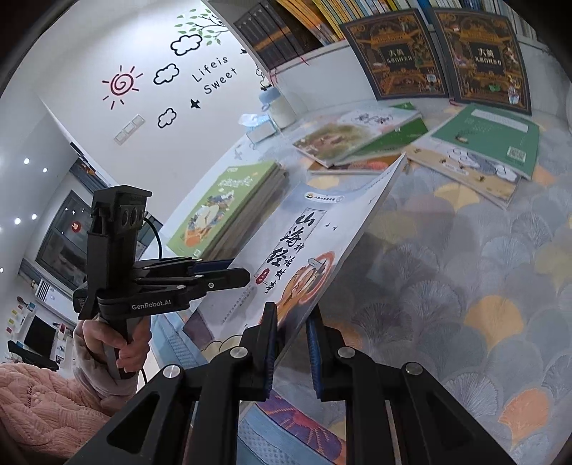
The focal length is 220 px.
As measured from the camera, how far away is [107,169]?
106.9 cm

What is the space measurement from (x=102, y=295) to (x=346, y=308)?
21.4 centimetres

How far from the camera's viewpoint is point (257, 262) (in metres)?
0.23

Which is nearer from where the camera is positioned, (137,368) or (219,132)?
(137,368)

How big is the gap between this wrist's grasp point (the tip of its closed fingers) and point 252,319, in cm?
6.7

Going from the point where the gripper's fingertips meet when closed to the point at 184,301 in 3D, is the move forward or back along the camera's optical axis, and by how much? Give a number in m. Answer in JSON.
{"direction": "forward", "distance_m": 0.026}

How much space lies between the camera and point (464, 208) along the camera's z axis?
0.578 feet

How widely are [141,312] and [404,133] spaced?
41.6cm

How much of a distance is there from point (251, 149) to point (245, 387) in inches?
27.75

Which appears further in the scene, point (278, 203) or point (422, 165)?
point (278, 203)

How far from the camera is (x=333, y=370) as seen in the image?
0.07m

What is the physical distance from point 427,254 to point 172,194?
5.614 ft

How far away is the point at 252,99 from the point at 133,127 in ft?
3.65

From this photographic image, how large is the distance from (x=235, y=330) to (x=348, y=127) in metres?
0.41

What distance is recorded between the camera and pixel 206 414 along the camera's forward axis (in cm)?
4.7

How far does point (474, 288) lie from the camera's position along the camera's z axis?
0.445 ft

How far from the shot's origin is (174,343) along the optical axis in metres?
0.29

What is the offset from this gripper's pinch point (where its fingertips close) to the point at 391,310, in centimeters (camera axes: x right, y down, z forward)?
(8.8, 1.2, 4.1)

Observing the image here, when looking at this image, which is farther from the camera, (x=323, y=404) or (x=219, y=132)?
(x=219, y=132)

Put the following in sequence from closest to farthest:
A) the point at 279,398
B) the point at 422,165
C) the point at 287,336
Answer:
the point at 287,336 < the point at 279,398 < the point at 422,165

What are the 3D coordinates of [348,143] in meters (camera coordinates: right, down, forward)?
(0.102, -0.187, 0.333)

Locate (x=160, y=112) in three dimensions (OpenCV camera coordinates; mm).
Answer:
(-964, -1071, 1206)

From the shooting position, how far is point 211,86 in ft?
4.60

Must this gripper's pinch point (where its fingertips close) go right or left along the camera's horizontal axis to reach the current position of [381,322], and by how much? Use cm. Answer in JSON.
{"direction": "right", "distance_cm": 7.9}

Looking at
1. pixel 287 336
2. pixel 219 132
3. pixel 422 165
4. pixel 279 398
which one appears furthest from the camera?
pixel 219 132

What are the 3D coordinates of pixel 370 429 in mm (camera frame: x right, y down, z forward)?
(22, 46, 42)

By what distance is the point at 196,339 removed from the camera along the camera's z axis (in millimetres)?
207
